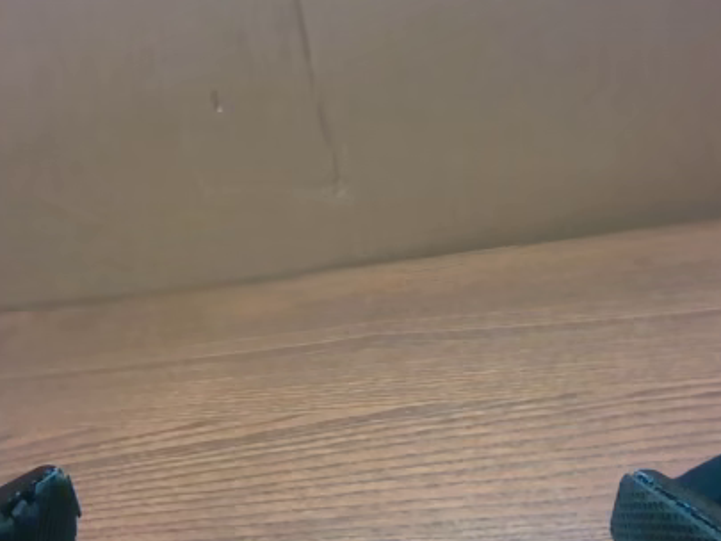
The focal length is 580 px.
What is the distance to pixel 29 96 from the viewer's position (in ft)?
1.921

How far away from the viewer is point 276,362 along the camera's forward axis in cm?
50.0

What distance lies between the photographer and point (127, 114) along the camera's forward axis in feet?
1.921

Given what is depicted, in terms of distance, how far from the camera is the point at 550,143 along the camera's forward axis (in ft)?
1.872

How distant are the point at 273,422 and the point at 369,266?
0.861 feet

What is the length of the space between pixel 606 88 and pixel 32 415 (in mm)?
596

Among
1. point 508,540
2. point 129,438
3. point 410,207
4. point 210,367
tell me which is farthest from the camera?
point 410,207

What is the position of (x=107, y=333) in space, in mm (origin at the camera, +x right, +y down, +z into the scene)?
(-276, 69, 618)

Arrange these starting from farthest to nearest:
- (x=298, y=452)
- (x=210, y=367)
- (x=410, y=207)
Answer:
(x=410, y=207) > (x=210, y=367) > (x=298, y=452)

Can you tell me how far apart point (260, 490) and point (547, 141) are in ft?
1.368

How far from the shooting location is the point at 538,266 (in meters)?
0.565

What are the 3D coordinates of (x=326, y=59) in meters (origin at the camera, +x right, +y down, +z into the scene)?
(-0.032, -0.197, 0.546)

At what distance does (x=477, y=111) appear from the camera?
561 millimetres

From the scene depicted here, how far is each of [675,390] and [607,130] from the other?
28.5 cm

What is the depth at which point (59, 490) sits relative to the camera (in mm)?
88

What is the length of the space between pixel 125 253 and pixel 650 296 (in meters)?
0.551

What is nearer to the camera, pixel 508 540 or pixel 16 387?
pixel 508 540

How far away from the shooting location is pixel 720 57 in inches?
20.62

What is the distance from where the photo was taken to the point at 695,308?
0.449m

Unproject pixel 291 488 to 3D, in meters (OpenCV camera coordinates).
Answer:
(-0.044, 0.137, 0.357)

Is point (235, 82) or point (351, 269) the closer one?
point (235, 82)

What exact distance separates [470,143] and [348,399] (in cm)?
29.0

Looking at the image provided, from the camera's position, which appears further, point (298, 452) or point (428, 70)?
point (428, 70)
